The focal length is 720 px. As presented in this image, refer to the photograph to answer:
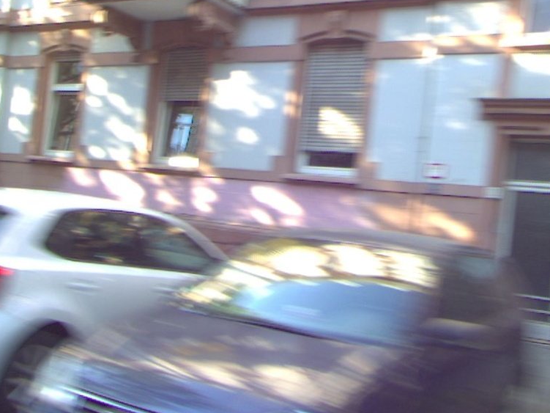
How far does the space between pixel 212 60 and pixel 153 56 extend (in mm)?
1473

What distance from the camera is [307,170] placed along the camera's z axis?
12.1 metres

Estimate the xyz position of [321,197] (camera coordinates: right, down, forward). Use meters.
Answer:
(0.77, -0.13, 11.68)

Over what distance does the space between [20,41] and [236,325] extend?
14.4m

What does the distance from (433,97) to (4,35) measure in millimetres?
10282

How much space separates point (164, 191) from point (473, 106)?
6.00 m

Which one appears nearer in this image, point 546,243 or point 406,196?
point 546,243

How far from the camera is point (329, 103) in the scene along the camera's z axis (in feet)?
39.3

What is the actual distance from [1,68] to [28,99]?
1.02 m

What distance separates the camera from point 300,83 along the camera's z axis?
12134mm

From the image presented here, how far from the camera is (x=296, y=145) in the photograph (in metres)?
12.2

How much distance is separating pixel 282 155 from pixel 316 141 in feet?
1.97

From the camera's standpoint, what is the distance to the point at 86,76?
49.3 ft

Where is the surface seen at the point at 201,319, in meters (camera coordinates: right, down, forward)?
(-0.37, 0.55, 3.64)

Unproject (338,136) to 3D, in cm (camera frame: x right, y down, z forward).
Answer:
(105, -108, 1180)

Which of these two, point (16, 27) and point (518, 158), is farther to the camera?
point (16, 27)

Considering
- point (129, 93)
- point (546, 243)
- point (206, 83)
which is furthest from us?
point (129, 93)

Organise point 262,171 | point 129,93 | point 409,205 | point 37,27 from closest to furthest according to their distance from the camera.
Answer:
point 409,205
point 262,171
point 129,93
point 37,27

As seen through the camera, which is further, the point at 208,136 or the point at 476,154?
the point at 208,136

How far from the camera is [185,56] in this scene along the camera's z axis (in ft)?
45.4

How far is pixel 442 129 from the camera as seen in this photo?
34.4 ft

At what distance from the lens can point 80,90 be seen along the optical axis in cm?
1518

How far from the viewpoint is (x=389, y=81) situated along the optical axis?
11.2 m
